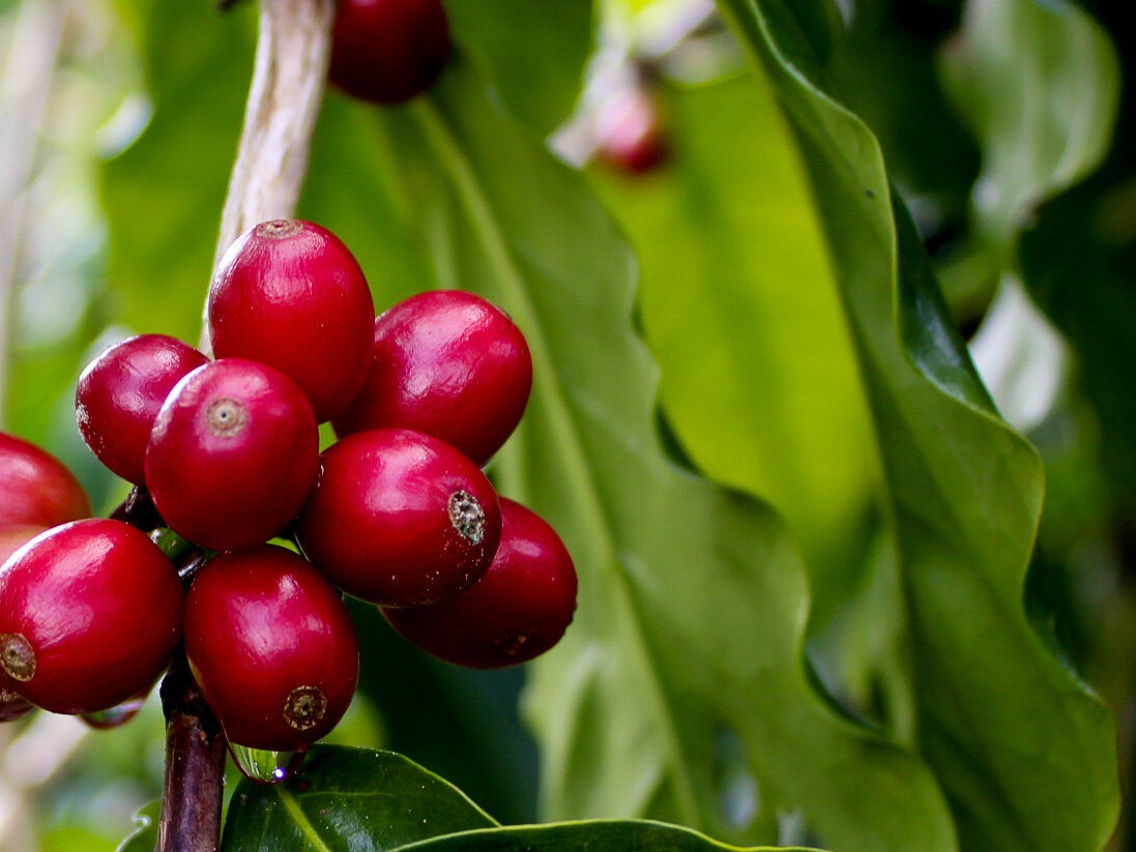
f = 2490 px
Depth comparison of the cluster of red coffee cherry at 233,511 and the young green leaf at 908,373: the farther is the young green leaf.
